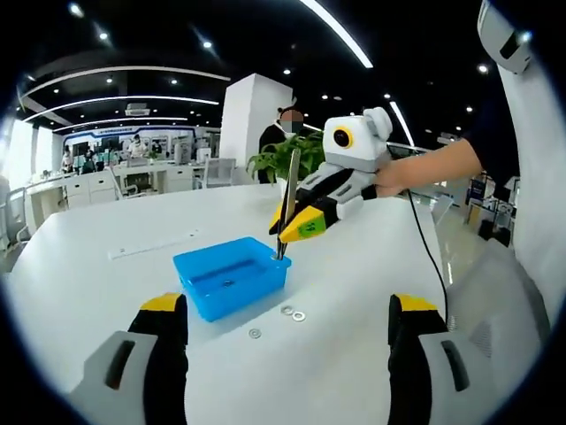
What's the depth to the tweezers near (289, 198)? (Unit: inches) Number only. 7.5
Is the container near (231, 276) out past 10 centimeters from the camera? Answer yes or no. Yes
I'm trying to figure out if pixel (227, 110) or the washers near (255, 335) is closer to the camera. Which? washers near (255, 335)
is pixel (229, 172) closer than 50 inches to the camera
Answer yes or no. No
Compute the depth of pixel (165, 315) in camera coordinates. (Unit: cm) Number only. 6.6
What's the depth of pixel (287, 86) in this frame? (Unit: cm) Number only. 332.2
